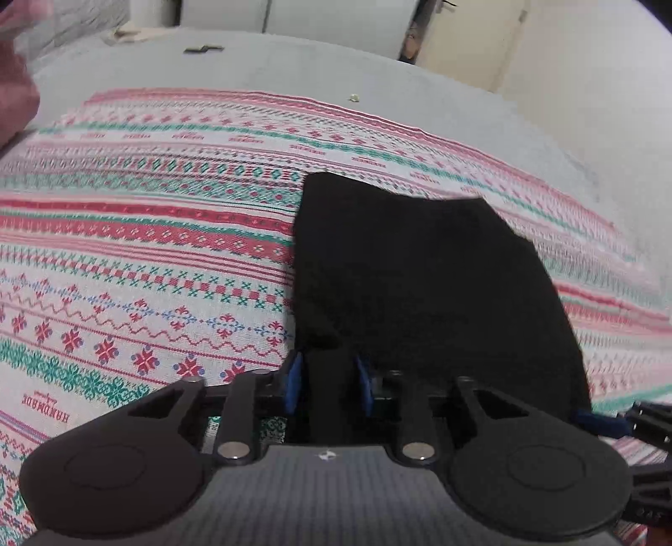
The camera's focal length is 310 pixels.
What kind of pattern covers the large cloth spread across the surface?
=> It has rows of red, green and some blue geometric and flower-like motifs on a pale background.
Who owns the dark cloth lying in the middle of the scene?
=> The photo can't show who owns it, so I can't tell.
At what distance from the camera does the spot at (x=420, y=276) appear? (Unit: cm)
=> 20.1 cm
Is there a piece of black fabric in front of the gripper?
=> Yes
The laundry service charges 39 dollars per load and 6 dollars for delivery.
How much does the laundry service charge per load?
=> 39 dollars
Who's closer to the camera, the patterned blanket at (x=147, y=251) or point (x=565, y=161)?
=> The patterned blanket at (x=147, y=251)
